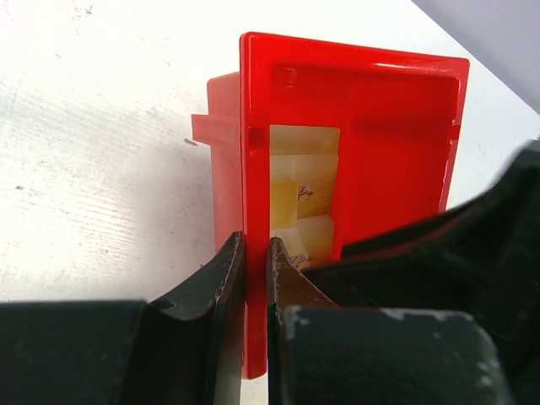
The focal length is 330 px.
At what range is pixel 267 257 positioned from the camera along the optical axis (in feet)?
0.371

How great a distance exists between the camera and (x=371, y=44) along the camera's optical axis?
0.425 meters

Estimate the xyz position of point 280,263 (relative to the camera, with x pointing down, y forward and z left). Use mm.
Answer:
(19, 108, -4)

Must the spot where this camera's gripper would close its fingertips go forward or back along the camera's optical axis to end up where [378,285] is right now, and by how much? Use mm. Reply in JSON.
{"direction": "back", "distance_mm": 18}

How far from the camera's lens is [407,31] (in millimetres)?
471

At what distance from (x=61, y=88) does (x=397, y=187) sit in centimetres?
24.1

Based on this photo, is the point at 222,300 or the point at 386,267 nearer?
the point at 222,300

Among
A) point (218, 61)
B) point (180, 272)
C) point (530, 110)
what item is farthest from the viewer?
point (530, 110)

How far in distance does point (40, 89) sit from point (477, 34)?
0.628 metres

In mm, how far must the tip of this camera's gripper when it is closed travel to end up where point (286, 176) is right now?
75

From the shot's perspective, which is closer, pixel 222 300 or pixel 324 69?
pixel 222 300

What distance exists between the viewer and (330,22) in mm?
391

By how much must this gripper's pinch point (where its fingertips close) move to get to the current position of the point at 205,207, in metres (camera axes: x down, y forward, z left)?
(-0.016, 0.127, 0.047)

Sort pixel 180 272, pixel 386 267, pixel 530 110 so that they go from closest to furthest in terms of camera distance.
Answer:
pixel 386 267 < pixel 180 272 < pixel 530 110

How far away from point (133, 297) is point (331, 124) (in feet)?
0.605

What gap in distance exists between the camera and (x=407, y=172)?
193 millimetres

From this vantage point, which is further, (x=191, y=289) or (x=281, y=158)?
(x=281, y=158)

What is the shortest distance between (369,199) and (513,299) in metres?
0.138

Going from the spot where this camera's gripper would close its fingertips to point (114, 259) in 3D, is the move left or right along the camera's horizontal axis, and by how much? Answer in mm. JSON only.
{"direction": "left", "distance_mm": 105}

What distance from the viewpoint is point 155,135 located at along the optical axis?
26.4cm

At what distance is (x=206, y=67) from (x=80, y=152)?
0.433ft

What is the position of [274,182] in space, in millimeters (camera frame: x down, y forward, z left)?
(-15, 208, -4)

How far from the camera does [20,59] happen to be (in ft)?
0.740

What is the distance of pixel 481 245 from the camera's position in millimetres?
93

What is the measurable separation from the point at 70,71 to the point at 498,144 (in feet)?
2.049

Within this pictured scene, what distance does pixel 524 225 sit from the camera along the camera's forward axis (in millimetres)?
80

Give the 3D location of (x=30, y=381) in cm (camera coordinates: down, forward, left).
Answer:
(1.6, 2.9, 2.1)
